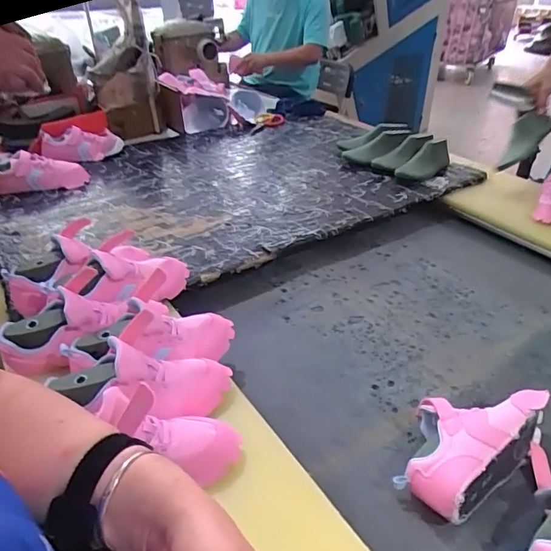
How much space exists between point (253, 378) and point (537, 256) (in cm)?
70.1

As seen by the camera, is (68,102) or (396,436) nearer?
(396,436)

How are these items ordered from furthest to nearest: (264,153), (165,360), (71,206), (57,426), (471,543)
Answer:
1. (264,153)
2. (71,206)
3. (165,360)
4. (471,543)
5. (57,426)

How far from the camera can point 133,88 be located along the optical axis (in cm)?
158.8

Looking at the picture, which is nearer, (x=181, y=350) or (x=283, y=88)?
(x=181, y=350)

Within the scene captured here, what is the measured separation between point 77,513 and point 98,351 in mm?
322

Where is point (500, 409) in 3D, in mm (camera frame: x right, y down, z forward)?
(290, 173, 598)

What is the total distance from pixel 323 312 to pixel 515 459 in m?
0.392

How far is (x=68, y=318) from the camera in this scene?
0.652 m

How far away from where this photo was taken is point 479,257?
3.346ft

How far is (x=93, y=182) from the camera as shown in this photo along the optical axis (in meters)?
1.248

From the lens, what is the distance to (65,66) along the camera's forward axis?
1.683 meters

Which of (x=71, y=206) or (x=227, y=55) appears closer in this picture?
(x=71, y=206)

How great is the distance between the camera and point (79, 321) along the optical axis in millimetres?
662

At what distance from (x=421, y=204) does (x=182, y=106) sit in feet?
3.357

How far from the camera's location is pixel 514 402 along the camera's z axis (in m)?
0.601

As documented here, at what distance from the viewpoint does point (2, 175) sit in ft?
3.826

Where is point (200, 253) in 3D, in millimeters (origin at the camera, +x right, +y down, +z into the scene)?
(-153, -44, 948)

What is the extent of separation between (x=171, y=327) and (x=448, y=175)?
0.887 m

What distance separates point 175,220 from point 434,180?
65.4 centimetres

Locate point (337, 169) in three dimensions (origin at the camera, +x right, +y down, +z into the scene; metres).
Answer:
(0.172, -0.296, 1.301)

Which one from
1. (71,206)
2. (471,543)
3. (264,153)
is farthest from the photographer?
(264,153)

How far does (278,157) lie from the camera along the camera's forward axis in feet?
4.511
